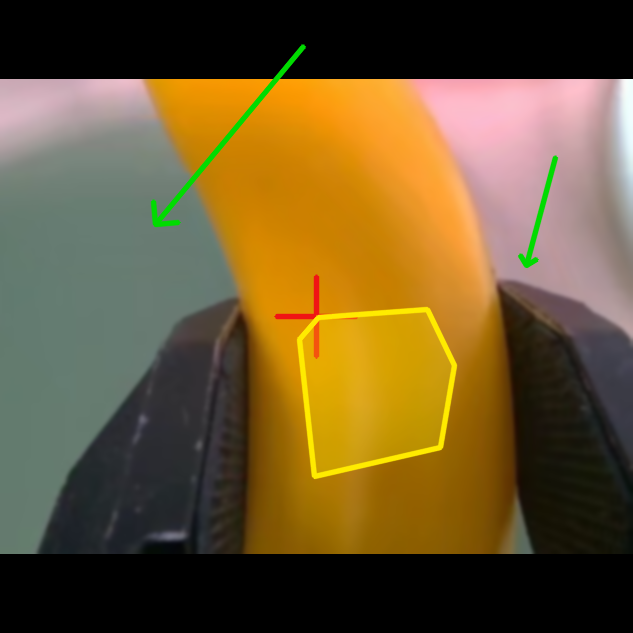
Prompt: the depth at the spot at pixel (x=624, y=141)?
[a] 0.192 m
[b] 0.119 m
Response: a

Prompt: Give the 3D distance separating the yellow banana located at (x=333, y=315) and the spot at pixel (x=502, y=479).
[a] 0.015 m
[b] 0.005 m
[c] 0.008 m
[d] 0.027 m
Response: d

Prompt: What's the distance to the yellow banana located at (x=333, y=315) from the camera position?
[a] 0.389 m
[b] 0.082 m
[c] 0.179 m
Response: b

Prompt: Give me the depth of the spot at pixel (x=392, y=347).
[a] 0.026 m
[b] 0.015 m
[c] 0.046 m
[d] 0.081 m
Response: d

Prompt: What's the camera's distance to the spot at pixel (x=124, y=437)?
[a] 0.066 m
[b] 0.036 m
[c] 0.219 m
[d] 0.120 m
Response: a

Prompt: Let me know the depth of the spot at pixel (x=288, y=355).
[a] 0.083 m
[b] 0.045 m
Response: a

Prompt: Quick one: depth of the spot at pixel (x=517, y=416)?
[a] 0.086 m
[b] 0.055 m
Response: a

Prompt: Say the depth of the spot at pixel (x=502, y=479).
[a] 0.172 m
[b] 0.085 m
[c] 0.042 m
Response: b

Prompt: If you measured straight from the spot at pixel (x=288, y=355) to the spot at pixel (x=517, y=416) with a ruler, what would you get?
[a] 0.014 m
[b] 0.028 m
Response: b

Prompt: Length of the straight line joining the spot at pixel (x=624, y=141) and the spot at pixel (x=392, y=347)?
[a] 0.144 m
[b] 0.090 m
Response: a

